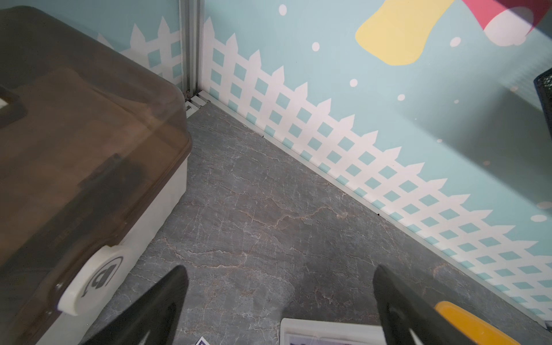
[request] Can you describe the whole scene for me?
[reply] A grey, stone-patterned surface is bordered by pale blue walls printed with a white picket fence and white dots. A white container with a see-through brown cover stands on the left, and a white-edged item and something yellow are partly visible at the bottom. The dark gripper fingers reach in from the bottom edge.
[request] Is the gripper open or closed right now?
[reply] It is open.
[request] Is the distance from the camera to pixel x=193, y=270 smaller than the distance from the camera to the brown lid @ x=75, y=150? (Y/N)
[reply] N
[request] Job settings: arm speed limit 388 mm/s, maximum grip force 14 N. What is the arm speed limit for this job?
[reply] 388 mm/s
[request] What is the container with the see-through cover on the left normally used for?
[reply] It is normally used for storing things and keeping them covered.
